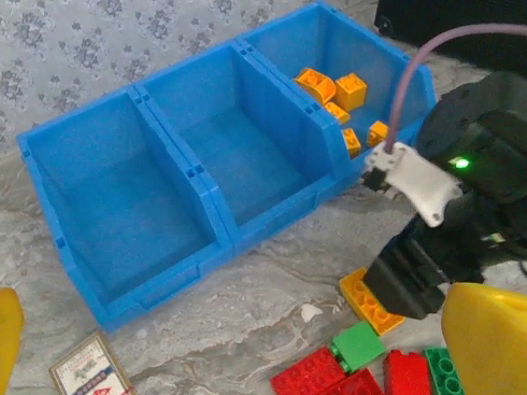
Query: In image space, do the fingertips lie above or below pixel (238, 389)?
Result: In the shot, the fingertips are above pixel (238, 389).
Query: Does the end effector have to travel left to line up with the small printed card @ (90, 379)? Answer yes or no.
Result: Yes.
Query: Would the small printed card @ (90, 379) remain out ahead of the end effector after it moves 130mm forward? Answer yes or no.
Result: Yes.
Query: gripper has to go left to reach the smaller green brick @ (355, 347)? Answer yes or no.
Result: No.
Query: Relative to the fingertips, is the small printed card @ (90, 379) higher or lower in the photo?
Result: The small printed card @ (90, 379) is lower in the photo.
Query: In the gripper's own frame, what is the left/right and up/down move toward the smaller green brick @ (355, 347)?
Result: You'd move 118mm right and 259mm down.
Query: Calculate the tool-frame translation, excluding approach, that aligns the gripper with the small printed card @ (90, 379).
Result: The gripper should go 133mm left and 303mm down.
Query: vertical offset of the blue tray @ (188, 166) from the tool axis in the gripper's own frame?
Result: Go 133mm down.
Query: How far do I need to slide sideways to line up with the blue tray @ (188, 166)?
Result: 42mm left, approximately.
